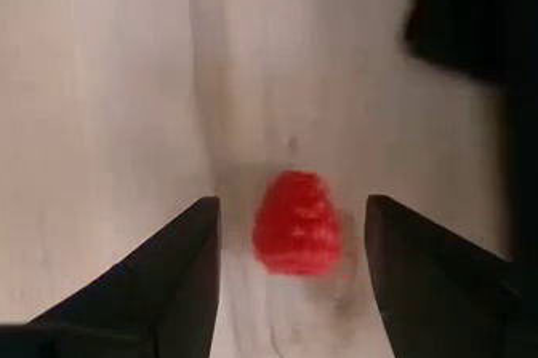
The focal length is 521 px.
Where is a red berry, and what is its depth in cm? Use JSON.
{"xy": [298, 224], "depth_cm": 13.3}
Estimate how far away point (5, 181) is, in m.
0.15
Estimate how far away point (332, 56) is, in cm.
14.2
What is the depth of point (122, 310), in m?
0.06
